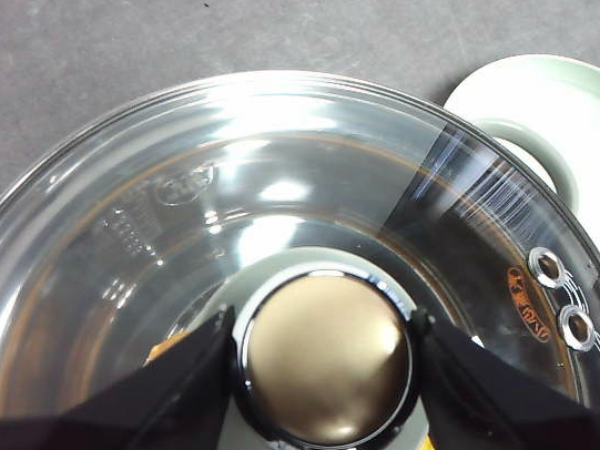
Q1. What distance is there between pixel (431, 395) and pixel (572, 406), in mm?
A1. I get 39 mm.

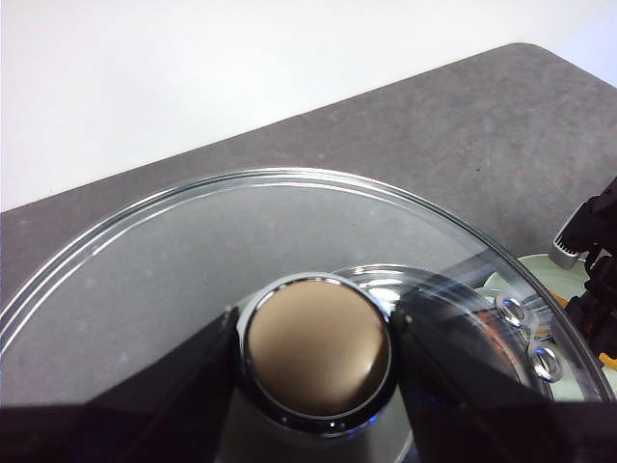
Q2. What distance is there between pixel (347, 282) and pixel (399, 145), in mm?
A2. I get 671 mm.

